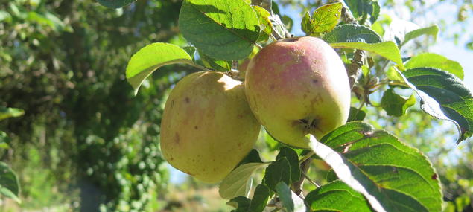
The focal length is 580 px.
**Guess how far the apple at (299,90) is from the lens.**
approximately 0.374 m

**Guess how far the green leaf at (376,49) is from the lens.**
approximately 0.406 m

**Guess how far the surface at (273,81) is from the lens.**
approximately 0.384 m

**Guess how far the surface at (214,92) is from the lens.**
approximately 0.448 m

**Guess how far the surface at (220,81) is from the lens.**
approximately 0.457 m

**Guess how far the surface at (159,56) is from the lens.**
approximately 0.465 m

